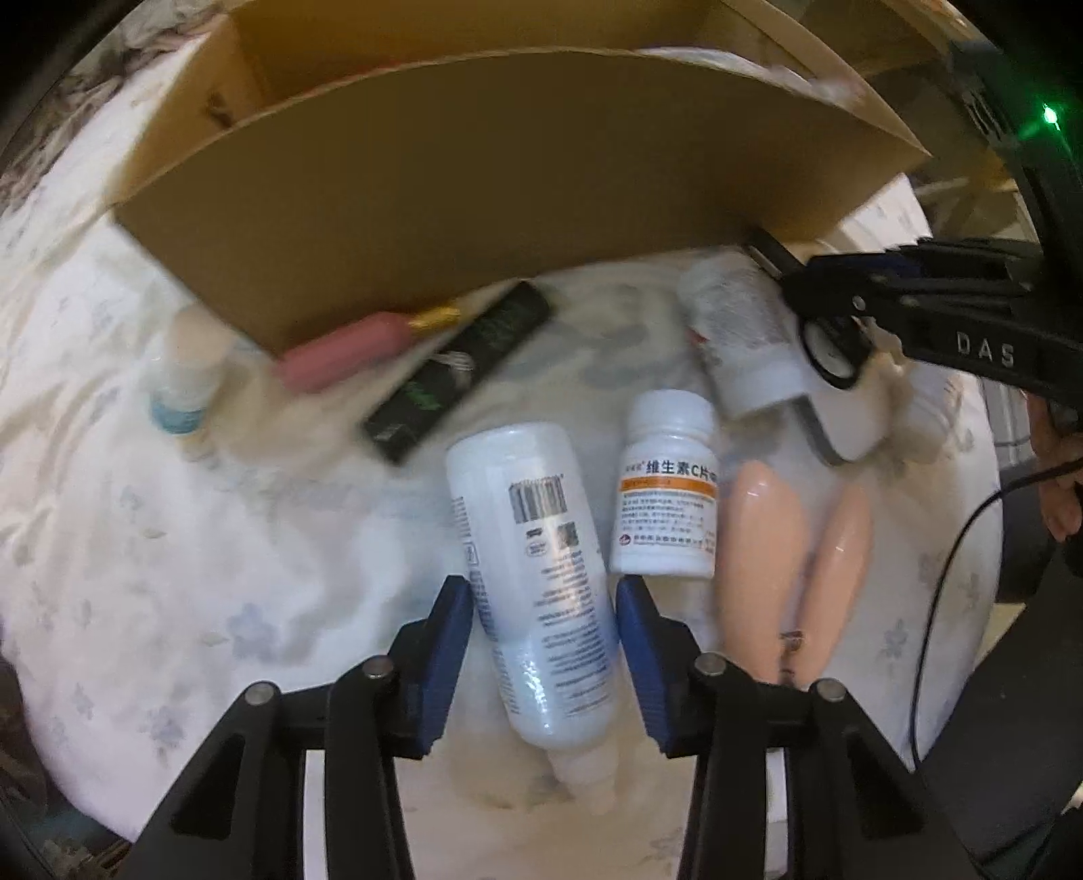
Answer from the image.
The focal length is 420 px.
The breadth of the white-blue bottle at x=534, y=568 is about 3.6 cm.
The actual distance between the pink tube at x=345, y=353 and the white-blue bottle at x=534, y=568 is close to 9.8 cm.
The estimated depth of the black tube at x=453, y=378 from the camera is 13.9 cm.
